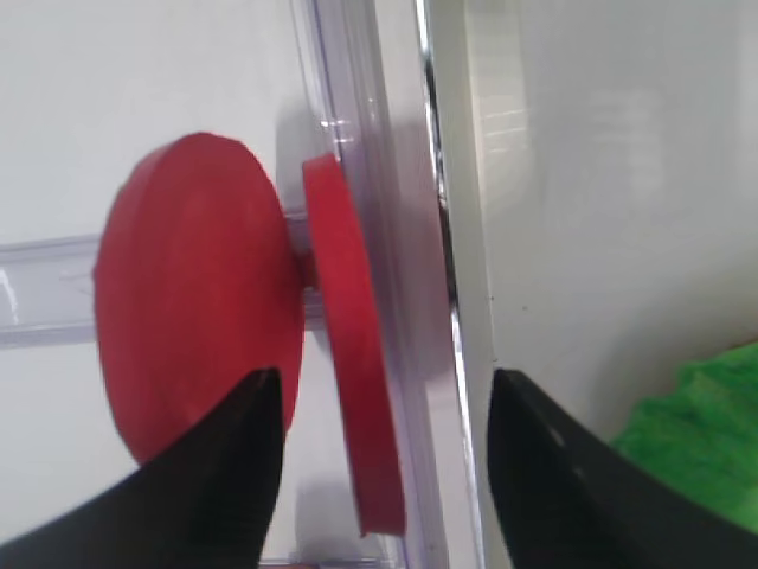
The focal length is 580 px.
If this photo were rotated 180 degrees, which side of the wider slice @ x=196, y=320 would the thinner slice @ x=349, y=356 be on: right or left? -> left
After swapping the positions of the wider slice @ x=196, y=320 and the thinner slice @ x=349, y=356 in an editor, which side of the wider slice @ x=196, y=320 is the thinner slice @ x=349, y=356 on, right or left? -> left
